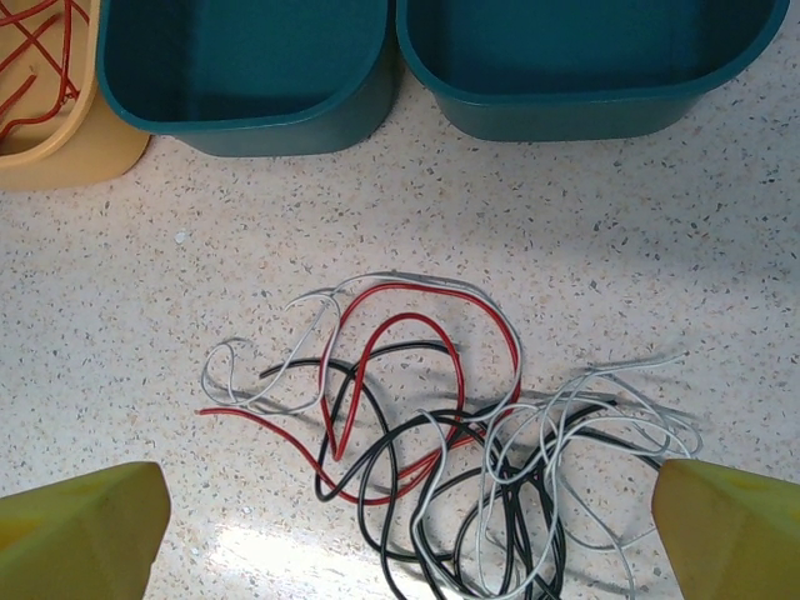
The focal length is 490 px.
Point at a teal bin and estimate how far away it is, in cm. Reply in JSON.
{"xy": [515, 69], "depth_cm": 27.9}
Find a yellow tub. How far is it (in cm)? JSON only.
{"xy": [84, 146], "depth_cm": 28.0}
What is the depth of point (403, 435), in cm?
26.9
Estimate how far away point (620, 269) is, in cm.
25.7
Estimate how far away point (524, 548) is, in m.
0.231
